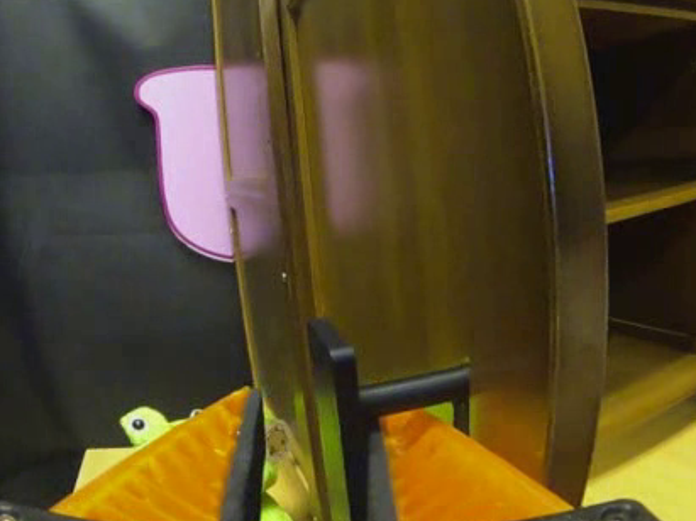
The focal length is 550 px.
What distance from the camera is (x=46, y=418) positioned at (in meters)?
0.656

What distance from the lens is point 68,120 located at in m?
0.610

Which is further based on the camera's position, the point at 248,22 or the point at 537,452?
the point at 248,22

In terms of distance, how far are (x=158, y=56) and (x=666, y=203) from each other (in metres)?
0.653

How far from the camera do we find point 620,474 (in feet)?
1.872

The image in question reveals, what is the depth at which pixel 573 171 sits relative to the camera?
11.3cm

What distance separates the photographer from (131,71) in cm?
62.9

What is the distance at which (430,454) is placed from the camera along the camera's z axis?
116 mm

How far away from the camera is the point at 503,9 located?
0.110 m

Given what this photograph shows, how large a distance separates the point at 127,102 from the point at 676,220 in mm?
774

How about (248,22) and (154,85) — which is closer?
(248,22)

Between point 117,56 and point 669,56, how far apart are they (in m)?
0.741

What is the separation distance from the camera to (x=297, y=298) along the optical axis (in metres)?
0.360

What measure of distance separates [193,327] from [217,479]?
67.0 centimetres

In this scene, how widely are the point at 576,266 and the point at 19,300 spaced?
0.697 metres

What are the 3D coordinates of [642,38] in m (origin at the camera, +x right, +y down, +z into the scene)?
(0.392, -0.300, 0.570)

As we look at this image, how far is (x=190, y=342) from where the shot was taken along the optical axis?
2.448 feet

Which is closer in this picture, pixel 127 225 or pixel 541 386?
pixel 541 386

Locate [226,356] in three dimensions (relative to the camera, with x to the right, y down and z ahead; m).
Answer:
(-0.174, 0.164, 0.772)

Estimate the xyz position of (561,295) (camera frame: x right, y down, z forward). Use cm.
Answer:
(4.8, 1.1, 11.6)

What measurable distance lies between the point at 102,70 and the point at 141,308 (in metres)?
0.371

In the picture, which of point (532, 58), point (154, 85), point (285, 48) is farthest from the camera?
point (154, 85)

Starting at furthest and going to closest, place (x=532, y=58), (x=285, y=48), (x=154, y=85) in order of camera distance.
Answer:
(x=154, y=85)
(x=285, y=48)
(x=532, y=58)
